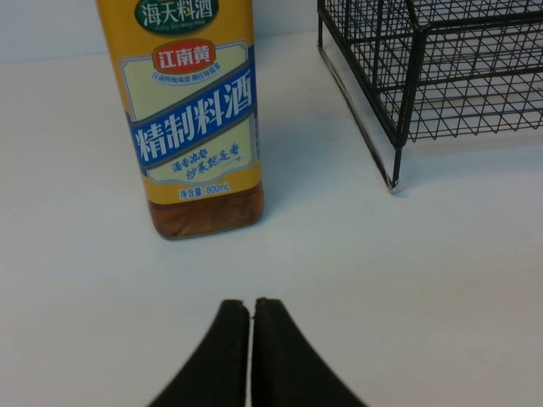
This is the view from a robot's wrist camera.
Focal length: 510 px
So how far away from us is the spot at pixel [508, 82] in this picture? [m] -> approx. 0.467 m
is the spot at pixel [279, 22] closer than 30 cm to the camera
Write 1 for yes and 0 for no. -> 0
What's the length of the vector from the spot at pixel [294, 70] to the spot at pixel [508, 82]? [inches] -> approx. 7.5 in
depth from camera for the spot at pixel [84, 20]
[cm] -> approx. 53.2 cm
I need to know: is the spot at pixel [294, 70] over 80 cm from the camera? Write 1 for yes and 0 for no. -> 0
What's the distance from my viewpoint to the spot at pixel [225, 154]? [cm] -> approx. 29.1 cm
